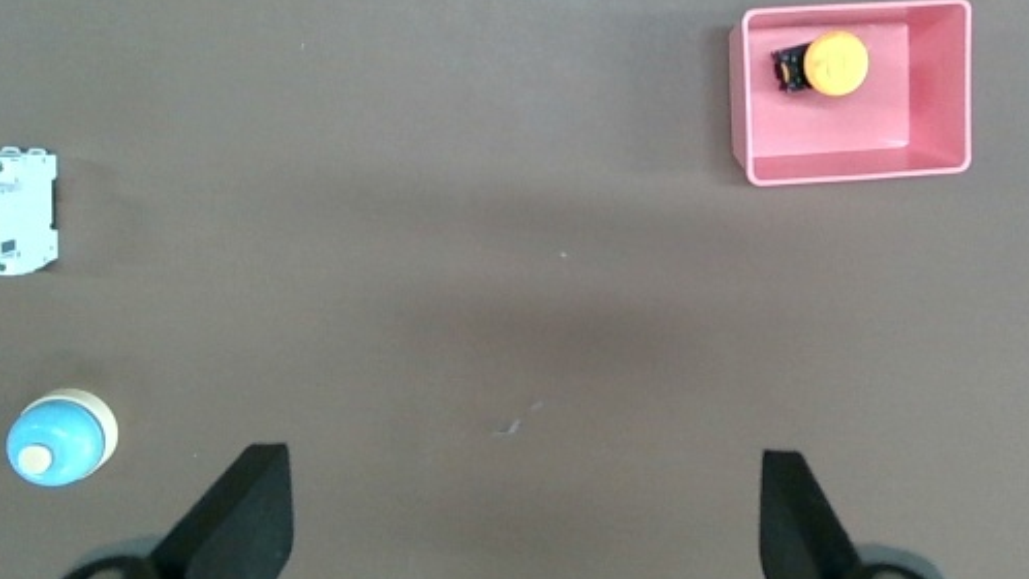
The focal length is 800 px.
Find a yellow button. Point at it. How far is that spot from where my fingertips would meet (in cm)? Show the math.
Where the fingertips would meet: at (533, 470), depth ~ 16.4 cm
Yellow button: at (835, 63), depth ~ 48.1 cm
Ahead = object depth - fingertip depth = 48.1 - 16.4 = 31.7 cm
Right of the fingertips ~ 16.1 cm
Down from the fingertips ~ -13.0 cm
Total distance = sqrt(ahead**2 + right**2 + down**2) = sqrt(31.7**2 + 16.1**2 + (-13.0)**2) = 37.9 cm
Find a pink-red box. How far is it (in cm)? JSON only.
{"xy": [903, 125], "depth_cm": 57.1}
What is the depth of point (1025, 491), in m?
0.615
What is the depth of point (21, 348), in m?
0.561
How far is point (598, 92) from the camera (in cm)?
55.9
